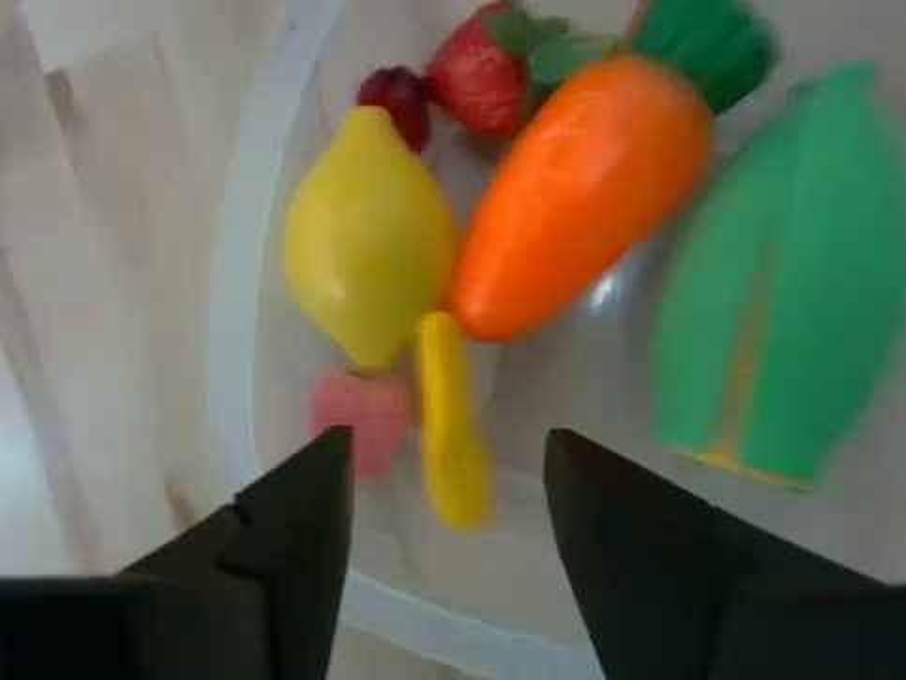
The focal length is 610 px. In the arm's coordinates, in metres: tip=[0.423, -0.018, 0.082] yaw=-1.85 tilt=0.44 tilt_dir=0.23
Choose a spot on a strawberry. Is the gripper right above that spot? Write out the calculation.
Strawberry: at (484, 70)
Going straight down, the gripper lands at: (494, 412)
Error right in the picture ~ 0.000 m
Error up in the picture ~ 0.106 m
Picture right, in the arm's axes = (cos(yaw), sin(yaw)) = (cos(-1.85), sin(-1.85)) = (-0.276, -0.961)
Picture up, in the arm's axes = (-sin(yaw), cos(yaw)) = (0.961, -0.276)
Move = error right * picture right + error up * picture up = 0.000 * (-0.276, -0.961) + 0.106 * (0.961, -0.276) = (0.102, -0.029) m
Goal = tip + move = (0.423, -0.018) + (0.102, -0.029) = (0.525, -0.047) m
Distance to move = sqrt(0.102**2 + (-0.029)**2) = 0.106 m
Lined up (within 0.02 m)? 0.106 >= 0.02, so no
